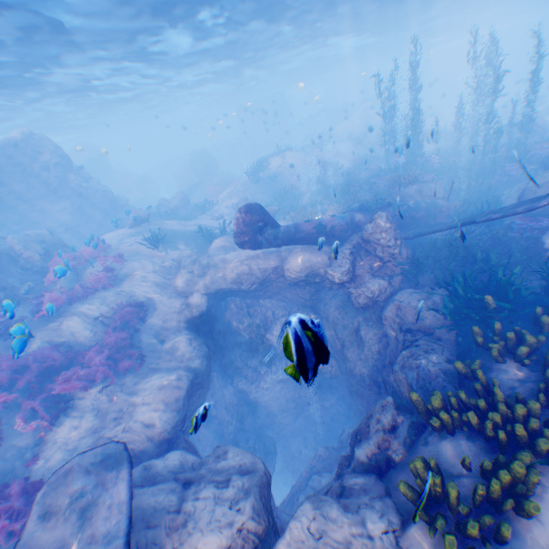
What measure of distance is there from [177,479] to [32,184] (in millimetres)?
22847

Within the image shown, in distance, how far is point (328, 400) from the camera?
14969 mm

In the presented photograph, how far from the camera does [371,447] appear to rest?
5754 mm

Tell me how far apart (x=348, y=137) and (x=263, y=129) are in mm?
16148

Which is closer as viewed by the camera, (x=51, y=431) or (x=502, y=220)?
(x=51, y=431)

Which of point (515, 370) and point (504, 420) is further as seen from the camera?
point (515, 370)

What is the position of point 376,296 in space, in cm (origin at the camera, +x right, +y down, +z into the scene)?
(372, 80, 1005)

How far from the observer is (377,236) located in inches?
405

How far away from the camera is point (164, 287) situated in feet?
47.1

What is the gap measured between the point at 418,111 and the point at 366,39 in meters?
24.2

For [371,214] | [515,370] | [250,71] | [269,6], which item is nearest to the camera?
[515,370]

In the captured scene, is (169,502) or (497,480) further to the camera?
(169,502)

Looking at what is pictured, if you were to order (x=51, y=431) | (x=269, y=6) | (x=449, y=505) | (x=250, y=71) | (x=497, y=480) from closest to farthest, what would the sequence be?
1. (x=497, y=480)
2. (x=449, y=505)
3. (x=51, y=431)
4. (x=269, y=6)
5. (x=250, y=71)

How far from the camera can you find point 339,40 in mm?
31109

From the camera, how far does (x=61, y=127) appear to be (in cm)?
3694

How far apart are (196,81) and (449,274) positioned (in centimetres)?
3569

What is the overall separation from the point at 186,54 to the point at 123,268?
1918cm

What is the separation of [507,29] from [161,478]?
9869 centimetres

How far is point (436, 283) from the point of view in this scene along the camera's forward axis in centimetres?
907

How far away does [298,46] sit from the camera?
95.2 ft

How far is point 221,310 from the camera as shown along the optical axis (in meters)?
15.0

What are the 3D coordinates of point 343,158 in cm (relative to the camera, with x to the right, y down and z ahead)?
(869, -1462, 3453)

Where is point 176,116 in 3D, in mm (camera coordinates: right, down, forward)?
(-20149, -32468, 56312)
